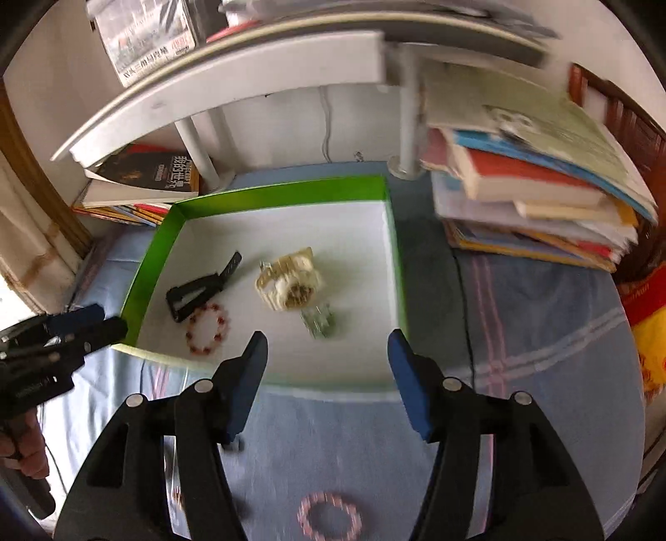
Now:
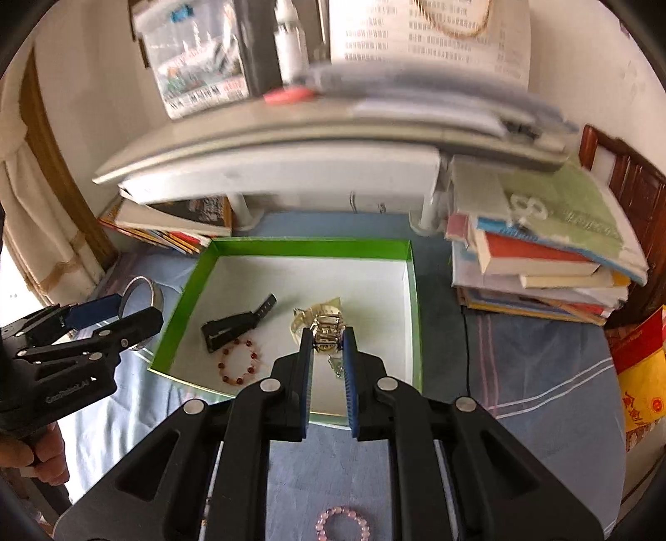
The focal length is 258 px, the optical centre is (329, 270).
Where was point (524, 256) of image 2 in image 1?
[518, 176]
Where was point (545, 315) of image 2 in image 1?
[549, 257]
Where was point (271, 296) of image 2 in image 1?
[236, 254]
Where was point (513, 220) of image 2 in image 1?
[499, 130]
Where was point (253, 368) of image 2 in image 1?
[220, 335]
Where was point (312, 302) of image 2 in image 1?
[281, 254]
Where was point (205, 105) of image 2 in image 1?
[154, 66]
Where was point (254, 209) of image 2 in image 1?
[223, 172]
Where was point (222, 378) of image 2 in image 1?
[189, 349]
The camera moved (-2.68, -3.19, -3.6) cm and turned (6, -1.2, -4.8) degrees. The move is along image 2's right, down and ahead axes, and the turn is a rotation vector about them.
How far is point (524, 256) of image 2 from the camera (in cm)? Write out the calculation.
In image 1: (518, 176)
Lens distortion: too large to triangulate
Depth: about 19.0 cm
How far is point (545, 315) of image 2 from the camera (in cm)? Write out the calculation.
In image 1: (549, 257)
Lens distortion: too large to triangulate
Depth: about 25.7 cm
